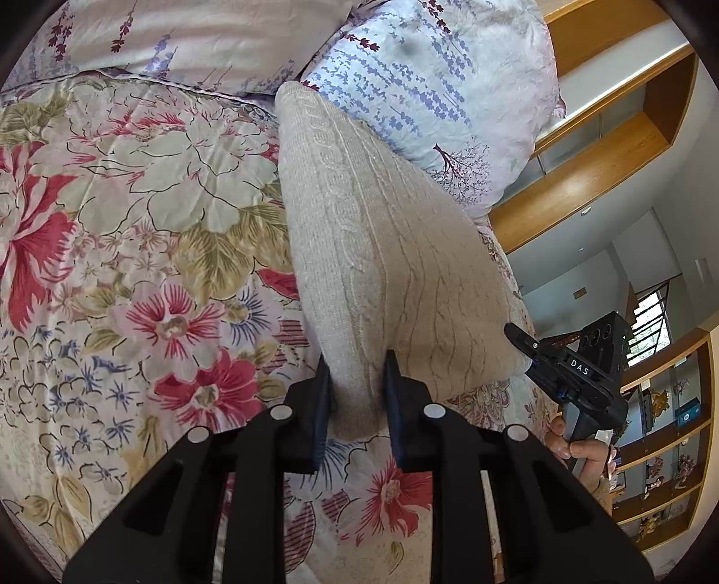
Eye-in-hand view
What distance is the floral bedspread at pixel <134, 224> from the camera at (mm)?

About 90 mm.

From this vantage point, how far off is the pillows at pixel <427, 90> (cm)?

The camera is 21.9 cm from the pillows at pixel <427, 90>.

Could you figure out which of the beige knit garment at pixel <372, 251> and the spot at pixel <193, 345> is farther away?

The beige knit garment at pixel <372, 251>, by depth.

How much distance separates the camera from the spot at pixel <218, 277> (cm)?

The depth is 11.7 cm.

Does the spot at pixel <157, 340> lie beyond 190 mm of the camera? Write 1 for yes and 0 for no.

0

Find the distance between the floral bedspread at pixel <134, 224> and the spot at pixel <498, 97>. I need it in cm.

Looks like 38.5 cm.

